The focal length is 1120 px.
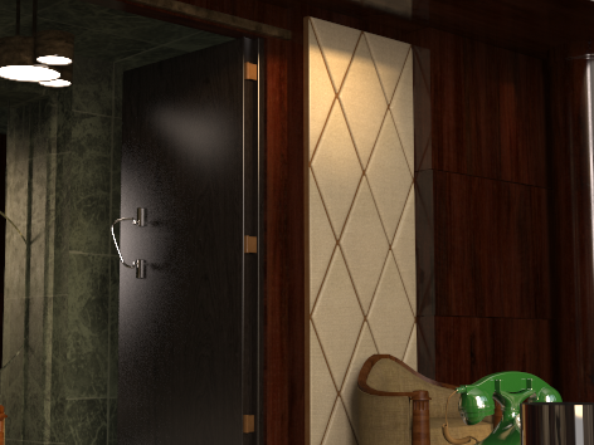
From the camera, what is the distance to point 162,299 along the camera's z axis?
4565 millimetres

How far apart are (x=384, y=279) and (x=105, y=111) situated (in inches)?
73.7

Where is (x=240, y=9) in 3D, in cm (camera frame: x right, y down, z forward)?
(-22, -82, 431)

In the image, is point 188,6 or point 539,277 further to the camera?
point 539,277

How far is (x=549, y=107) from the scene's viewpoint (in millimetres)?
5238

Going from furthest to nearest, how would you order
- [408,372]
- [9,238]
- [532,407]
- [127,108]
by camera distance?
[9,238] → [127,108] → [408,372] → [532,407]

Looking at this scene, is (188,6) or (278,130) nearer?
(188,6)

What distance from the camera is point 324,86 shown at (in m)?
4.39

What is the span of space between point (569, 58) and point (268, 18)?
4.68 ft

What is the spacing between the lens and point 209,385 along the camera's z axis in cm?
433

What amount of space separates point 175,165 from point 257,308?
2.42ft

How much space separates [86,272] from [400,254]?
5.52ft

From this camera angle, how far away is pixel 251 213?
431cm

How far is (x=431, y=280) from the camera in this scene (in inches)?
181

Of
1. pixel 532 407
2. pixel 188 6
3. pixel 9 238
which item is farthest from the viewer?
pixel 9 238

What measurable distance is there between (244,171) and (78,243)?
1435 millimetres

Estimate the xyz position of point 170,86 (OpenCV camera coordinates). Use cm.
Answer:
(-53, -57, 465)

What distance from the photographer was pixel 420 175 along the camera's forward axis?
4.68 meters

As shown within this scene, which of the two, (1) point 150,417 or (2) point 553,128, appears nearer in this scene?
(1) point 150,417

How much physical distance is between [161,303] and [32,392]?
125 cm

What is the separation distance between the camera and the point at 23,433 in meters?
5.48

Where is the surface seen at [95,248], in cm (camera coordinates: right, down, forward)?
(-99, 13, 548)

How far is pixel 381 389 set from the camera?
4214 mm
